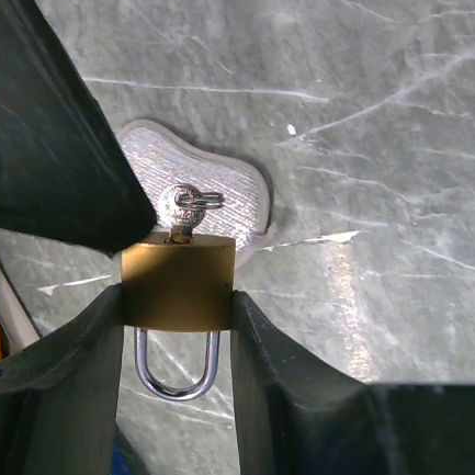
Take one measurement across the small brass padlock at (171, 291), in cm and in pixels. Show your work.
True span ~ 3.6 cm
Endpoints: (123, 289), (232, 295)
Span in the image = sqrt((232 - 123)**2 + (295 - 289)**2) = 109 px
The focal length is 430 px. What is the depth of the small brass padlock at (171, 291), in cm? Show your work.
Distance from the camera = focal length * true span / span in the image = 430 * 3.6 / 109 = 14.2 cm
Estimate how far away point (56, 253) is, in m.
0.438
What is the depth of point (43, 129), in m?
0.082
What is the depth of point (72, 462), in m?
0.078
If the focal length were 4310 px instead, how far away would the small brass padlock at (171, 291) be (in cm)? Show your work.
Distance from the camera = focal length * true span / span in the image = 4310 * 3.6 / 109 = 142.3 cm
